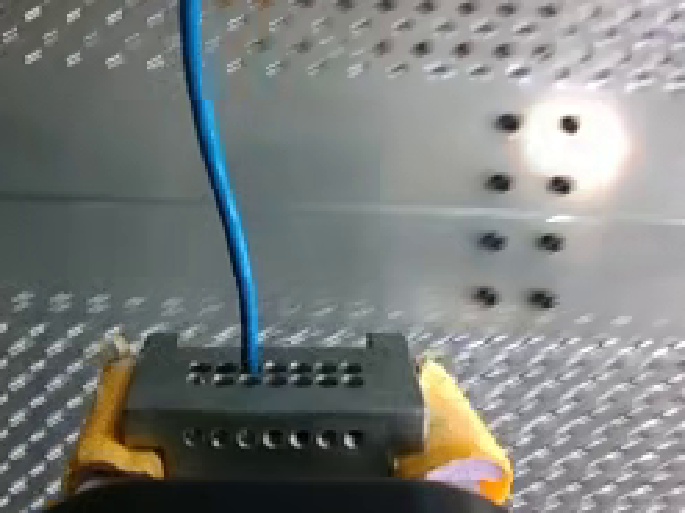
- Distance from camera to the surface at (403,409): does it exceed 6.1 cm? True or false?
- True
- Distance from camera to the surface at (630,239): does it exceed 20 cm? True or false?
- True
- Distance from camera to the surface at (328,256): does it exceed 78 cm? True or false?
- False
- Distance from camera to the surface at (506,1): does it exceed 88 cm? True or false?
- False
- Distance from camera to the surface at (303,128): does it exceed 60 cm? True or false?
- False
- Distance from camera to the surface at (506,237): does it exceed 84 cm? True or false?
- False
